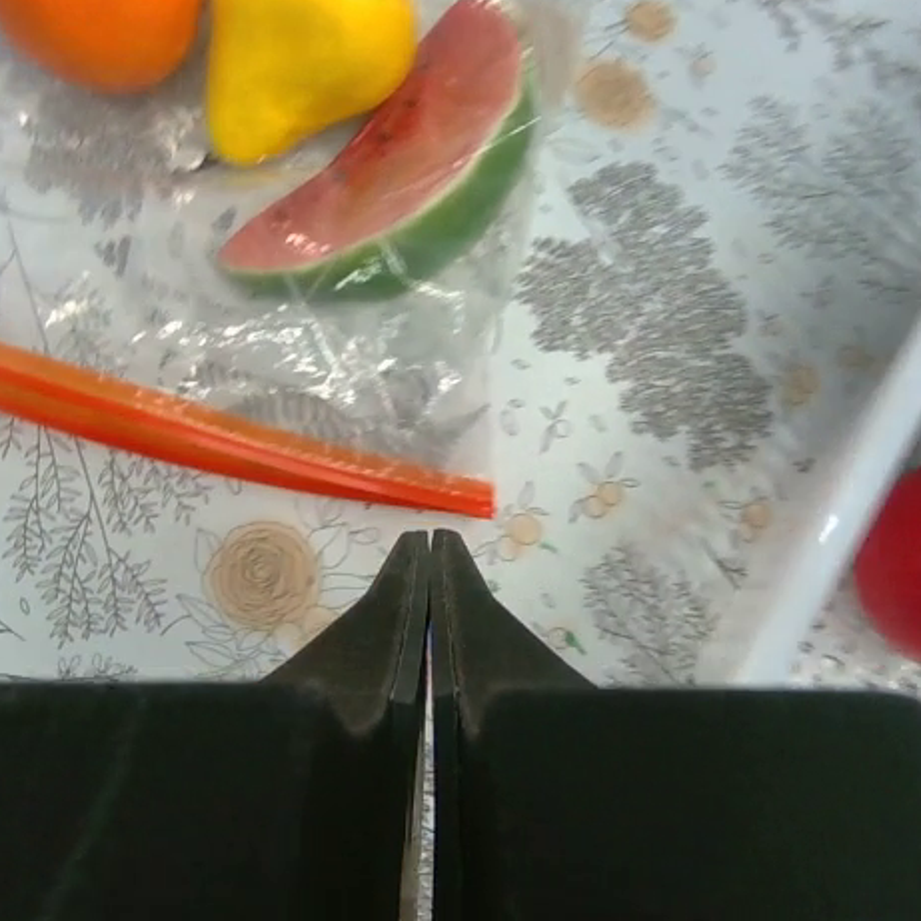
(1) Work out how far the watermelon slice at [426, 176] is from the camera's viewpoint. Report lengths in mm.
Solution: Maybe 269 mm.
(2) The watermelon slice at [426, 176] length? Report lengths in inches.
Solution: Probably 4.5 in.
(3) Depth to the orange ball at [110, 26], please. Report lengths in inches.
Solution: That's 9.8 in.
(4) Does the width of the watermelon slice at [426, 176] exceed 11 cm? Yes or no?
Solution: no
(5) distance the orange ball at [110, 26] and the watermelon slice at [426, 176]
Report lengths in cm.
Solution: The distance is about 11.2 cm.
